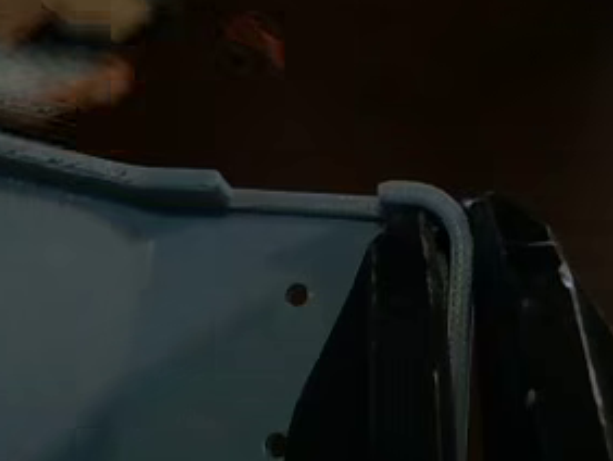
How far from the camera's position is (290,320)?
11.8 centimetres

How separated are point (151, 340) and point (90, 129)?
0.995 feet

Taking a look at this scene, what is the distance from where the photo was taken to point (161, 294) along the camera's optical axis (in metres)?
0.124

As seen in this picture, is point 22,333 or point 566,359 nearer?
point 566,359

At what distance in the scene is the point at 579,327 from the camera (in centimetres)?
8.1

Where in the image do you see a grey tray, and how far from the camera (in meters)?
(96, 388), 0.121 meters

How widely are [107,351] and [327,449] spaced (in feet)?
0.182

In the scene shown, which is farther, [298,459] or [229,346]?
[229,346]

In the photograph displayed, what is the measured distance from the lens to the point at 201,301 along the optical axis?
0.122 meters

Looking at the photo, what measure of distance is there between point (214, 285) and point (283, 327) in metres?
0.012

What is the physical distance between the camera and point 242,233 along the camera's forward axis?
0.124 meters

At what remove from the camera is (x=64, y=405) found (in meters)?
0.121

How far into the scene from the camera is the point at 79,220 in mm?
130

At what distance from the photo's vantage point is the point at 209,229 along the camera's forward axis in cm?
12.5

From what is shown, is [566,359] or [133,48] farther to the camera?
[133,48]

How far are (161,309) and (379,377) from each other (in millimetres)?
53

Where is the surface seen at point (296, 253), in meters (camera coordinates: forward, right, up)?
(0.121, -0.001, -0.003)

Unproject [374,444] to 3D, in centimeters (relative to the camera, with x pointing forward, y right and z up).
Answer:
(7.1, 0.6, -1.6)
